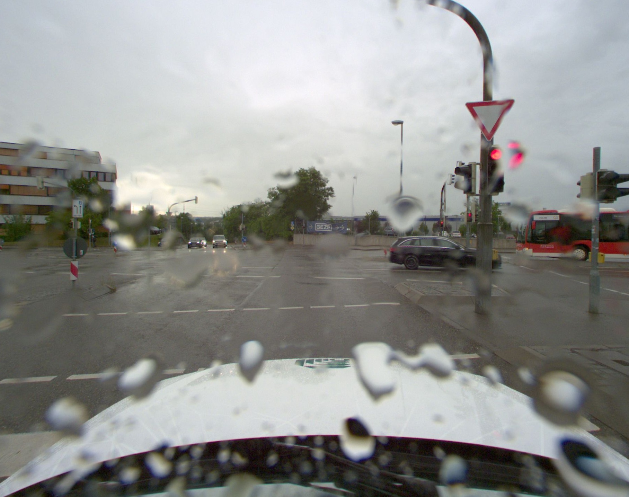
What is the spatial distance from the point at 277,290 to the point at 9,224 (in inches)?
2418

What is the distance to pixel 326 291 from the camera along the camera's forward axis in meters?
8.80

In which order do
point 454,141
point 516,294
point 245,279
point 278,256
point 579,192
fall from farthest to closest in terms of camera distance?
point 278,256 > point 245,279 > point 516,294 > point 579,192 > point 454,141

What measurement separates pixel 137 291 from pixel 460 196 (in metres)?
8.68

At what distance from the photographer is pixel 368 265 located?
52.8 feet

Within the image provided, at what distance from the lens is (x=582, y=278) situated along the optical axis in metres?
3.04

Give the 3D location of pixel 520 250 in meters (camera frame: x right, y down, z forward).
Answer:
(12.92, 0.08, 20.98)

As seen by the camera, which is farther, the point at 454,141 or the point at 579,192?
the point at 579,192

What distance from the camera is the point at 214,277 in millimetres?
12478

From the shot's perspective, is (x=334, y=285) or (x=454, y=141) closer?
(x=454, y=141)

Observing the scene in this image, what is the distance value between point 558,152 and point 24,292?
12039 millimetres

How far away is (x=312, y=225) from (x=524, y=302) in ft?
125

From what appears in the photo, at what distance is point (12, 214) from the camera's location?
51745 mm

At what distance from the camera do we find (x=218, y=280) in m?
11.6

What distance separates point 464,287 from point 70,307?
10170 millimetres

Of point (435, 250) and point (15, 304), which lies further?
point (435, 250)

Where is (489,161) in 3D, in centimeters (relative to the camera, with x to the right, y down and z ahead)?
(322, -158, 607)

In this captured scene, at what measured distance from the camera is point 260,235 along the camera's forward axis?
7853 centimetres

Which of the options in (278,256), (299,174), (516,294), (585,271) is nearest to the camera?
(585,271)

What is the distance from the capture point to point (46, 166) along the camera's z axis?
187 ft

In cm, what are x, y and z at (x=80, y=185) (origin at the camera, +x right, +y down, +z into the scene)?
(-3792, -1015, 5444)

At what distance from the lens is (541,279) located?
1151 cm

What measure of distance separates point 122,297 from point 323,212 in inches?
1628
